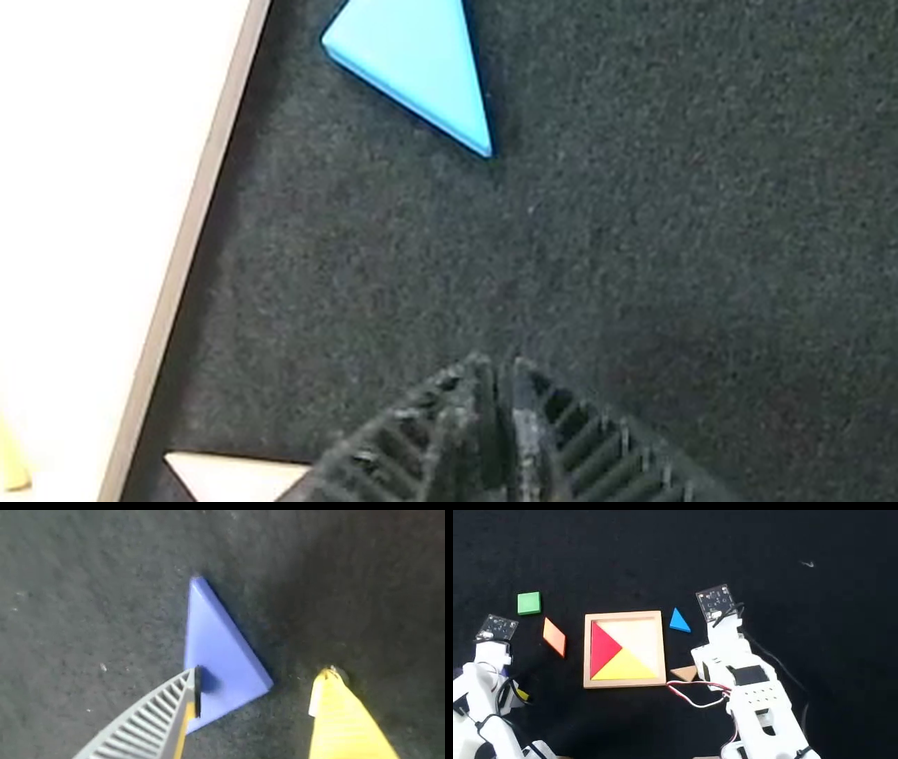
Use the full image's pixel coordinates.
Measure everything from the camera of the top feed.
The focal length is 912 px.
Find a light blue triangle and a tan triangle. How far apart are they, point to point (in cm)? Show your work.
Light blue triangle: at (415, 27), depth ≈ 15.5 cm
Tan triangle: at (240, 490), depth ≈ 14.6 cm
Offset in the image plane ≈ 8.1 cm
Depth offset = 15.5 - 14.6 = 0.9 cm
Straight-line distance = √(offset in the image plane² + depth offset²) = √(8.1² + 0.9²) = 8.1 cm
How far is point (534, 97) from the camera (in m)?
0.163
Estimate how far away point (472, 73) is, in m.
0.155
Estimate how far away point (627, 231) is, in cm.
16.1
